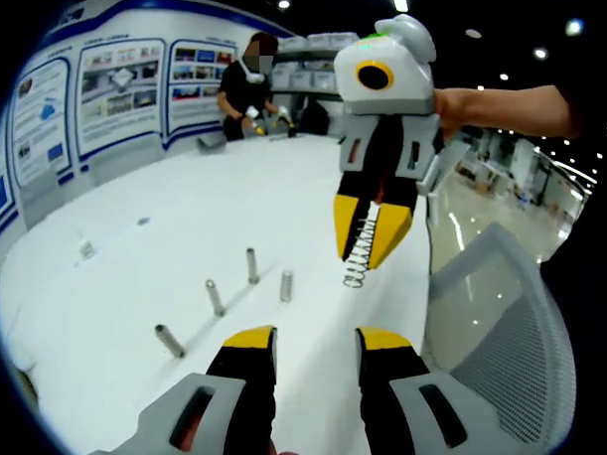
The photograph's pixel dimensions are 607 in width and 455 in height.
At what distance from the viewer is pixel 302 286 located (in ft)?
0.978

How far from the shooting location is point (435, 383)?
45 millimetres

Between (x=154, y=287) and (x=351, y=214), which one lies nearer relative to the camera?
(x=351, y=214)

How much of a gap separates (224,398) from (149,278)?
317mm

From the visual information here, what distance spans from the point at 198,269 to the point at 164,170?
0.680m

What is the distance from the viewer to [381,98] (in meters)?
0.130

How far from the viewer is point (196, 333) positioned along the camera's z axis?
211mm

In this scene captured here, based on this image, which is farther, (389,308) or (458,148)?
(458,148)

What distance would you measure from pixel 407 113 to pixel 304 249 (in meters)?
0.282

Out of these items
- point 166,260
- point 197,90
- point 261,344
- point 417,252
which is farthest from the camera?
point 197,90

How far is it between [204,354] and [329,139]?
5.564ft

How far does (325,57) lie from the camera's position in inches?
77.83

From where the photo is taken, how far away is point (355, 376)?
0.184m

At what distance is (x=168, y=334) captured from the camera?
0.159 metres

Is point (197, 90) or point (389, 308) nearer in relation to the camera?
point (389, 308)

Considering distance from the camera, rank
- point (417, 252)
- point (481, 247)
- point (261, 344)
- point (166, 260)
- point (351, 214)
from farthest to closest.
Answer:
point (417, 252) → point (166, 260) → point (481, 247) → point (351, 214) → point (261, 344)

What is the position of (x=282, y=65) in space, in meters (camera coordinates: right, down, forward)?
(-0.324, -2.315, 2.348)

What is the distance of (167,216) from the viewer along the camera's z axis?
0.431m

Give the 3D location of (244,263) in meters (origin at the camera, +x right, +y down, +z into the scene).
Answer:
(-0.095, 0.058, 0.329)

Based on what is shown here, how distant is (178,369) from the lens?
16.5 cm

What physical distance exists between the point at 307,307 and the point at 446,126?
11.08 inches

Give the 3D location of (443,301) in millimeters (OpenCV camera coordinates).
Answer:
(232, 123, 279)

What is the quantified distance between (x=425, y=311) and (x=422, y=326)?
3.0cm
